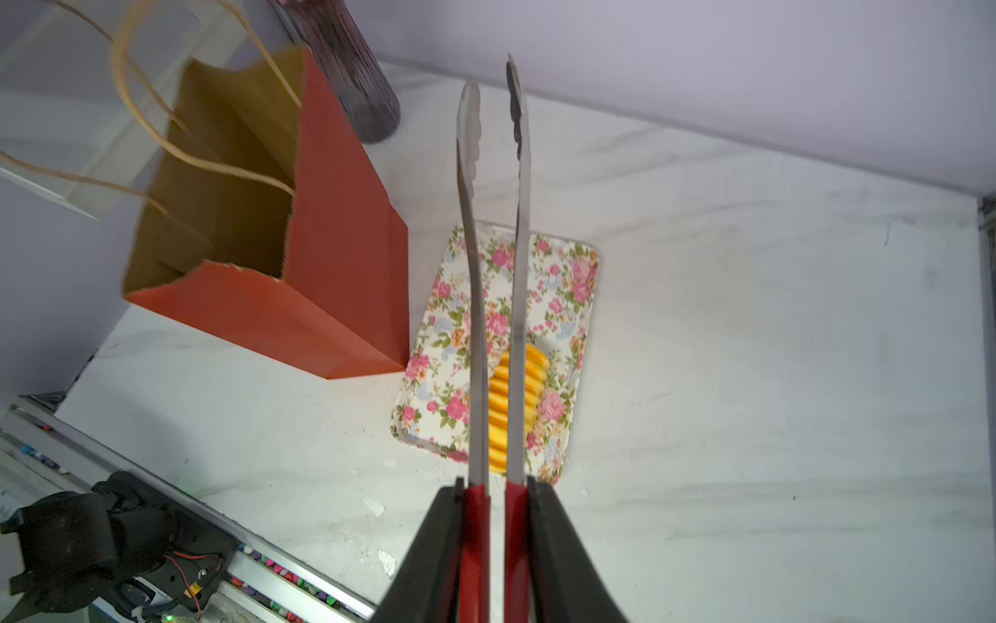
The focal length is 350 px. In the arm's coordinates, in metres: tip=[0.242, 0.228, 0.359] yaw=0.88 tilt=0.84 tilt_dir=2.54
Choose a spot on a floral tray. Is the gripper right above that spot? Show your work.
Floral tray: at (430, 416)
Where the gripper would land: (494, 504)
Gap right in the picture ≈ -0.116 m
Gap up in the picture ≈ 0.052 m
Picture right, in the arm's axes = (cos(yaw), sin(yaw)) = (cos(0.88), sin(0.88)) = (0.637, 0.771)
Picture up, in the arm's axes = (-sin(yaw), cos(yaw)) = (-0.771, 0.637)
Move = gap right * picture right + gap up * picture up = -0.116 * (0.637, 0.771) + 0.052 * (-0.771, 0.637) = (-0.114, -0.056) m
Goal = tip + move = (0.242, 0.228) + (-0.114, -0.056) = (0.128, 0.172) m
Length of the move = sqrt((-0.114)^2 + (-0.056)^2) = 0.127 m
Lined up (within 0.02 m)? 0.127 >= 0.02, so no
